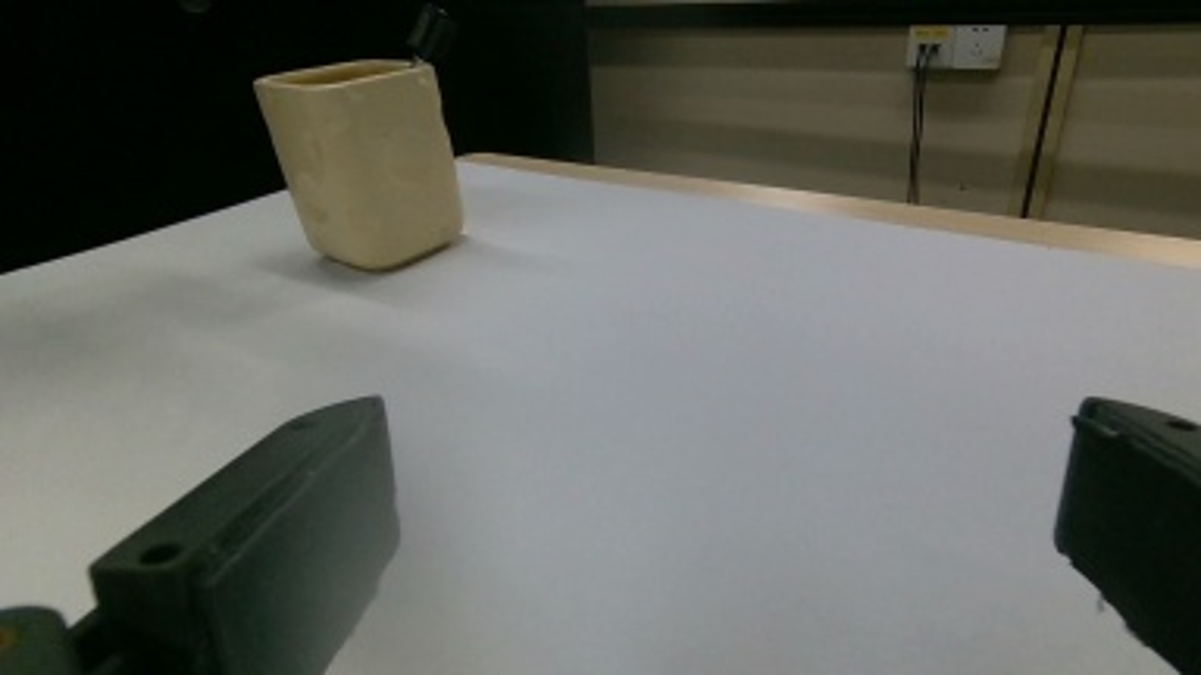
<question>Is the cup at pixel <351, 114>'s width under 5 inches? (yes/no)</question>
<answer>yes</answer>
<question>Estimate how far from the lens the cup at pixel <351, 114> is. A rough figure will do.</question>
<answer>14 inches</answer>
